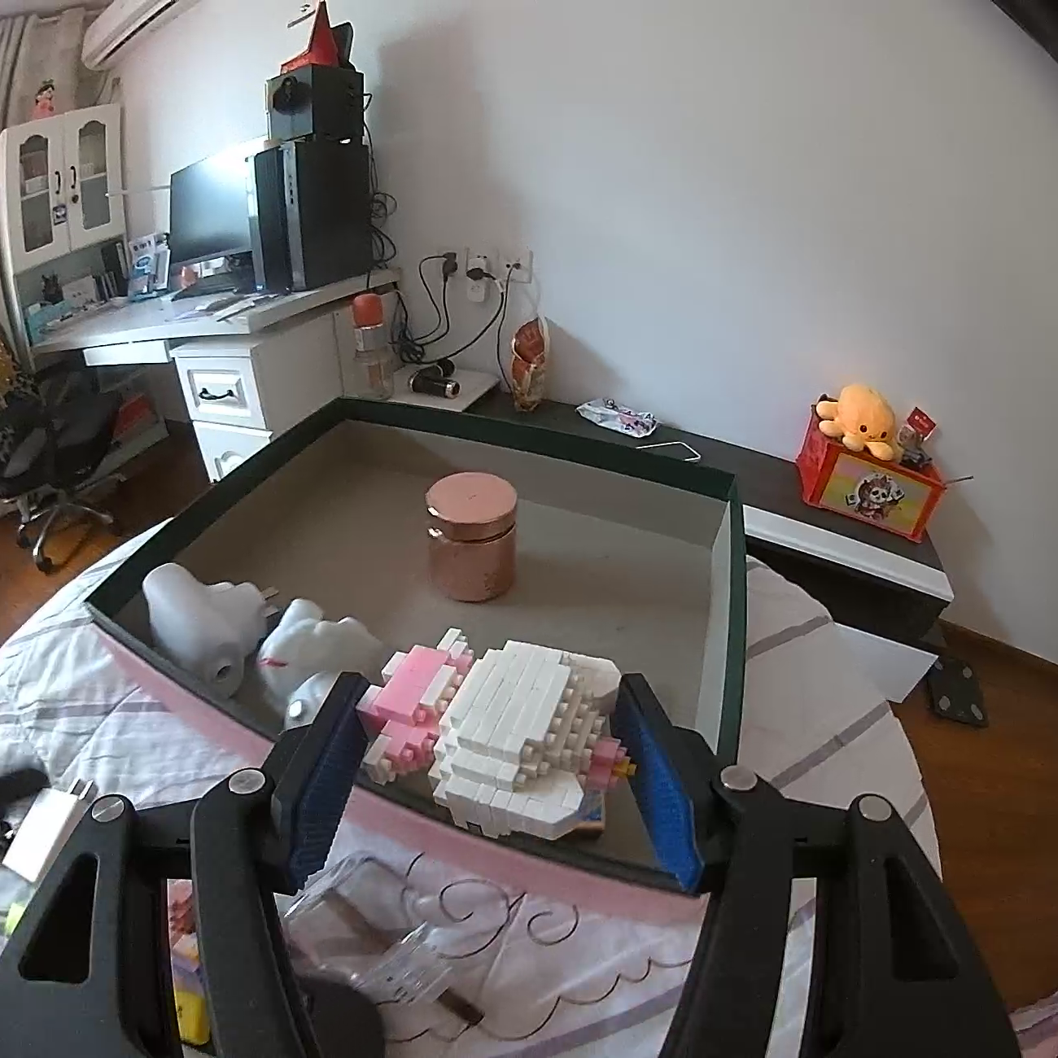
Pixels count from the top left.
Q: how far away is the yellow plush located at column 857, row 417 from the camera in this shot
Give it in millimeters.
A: 765 millimeters or so.
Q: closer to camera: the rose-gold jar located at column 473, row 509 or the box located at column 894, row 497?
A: The rose-gold jar is closer.
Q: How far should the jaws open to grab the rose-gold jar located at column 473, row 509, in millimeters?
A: About 42 millimeters.
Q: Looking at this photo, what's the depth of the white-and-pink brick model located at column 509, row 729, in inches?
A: 3.4 inches.
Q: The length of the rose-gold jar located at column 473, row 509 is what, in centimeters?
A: I'd say 6.6 centimeters.
